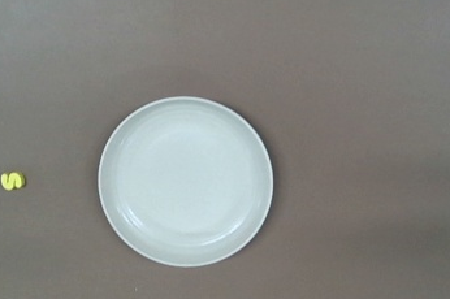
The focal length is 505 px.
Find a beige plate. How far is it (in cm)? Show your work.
Pixel: (186, 181)
Edges: (98, 181), (273, 181)
Size in the image = 273 − 98 = 175 px
Physical size ≈ 20.0 cm
Distance = focal length × physical size / size in the image = 505 × 20.0 / 175 = 57.7 cm
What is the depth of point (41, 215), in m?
0.611
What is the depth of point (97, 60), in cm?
57.4
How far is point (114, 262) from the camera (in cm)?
62.2
